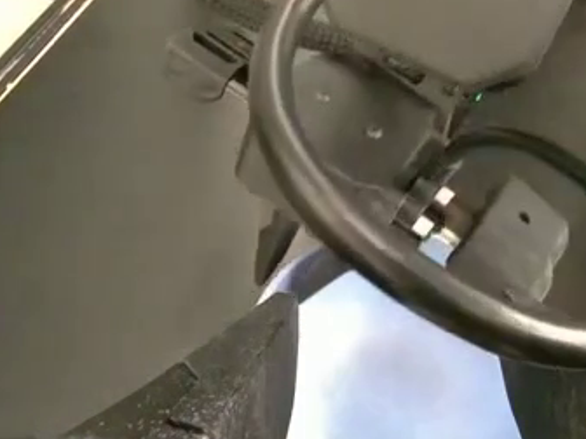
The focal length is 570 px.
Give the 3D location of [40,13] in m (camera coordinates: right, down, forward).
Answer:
(-0.195, -0.162, 0.471)

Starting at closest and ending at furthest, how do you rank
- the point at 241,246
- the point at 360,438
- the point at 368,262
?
the point at 368,262 → the point at 360,438 → the point at 241,246

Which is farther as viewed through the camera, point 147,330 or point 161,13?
point 161,13

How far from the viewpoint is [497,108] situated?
0.461m

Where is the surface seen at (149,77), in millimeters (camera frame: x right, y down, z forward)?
(-105, -106, 440)

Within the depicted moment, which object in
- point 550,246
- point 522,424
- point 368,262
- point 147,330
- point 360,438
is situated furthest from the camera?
point 147,330

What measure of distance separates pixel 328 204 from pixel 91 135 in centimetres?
36.2

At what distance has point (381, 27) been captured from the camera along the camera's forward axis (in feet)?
0.428

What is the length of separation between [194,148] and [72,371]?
166 mm

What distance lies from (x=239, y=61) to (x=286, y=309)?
0.167 meters

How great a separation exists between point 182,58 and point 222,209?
147mm

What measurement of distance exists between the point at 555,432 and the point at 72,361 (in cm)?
28.1

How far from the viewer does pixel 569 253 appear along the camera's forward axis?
38.1cm

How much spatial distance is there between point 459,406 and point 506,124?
0.251 meters

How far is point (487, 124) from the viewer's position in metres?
0.449

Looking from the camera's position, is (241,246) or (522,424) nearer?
(522,424)

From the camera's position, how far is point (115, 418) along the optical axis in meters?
0.063

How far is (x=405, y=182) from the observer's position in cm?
16.9

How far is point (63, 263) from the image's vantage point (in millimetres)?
343

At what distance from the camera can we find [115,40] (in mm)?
459

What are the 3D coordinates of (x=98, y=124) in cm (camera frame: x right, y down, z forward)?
(-13.2, -6.5, 40.8)

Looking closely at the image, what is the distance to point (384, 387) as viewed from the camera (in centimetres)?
30.6

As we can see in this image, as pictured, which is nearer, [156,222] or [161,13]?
[156,222]
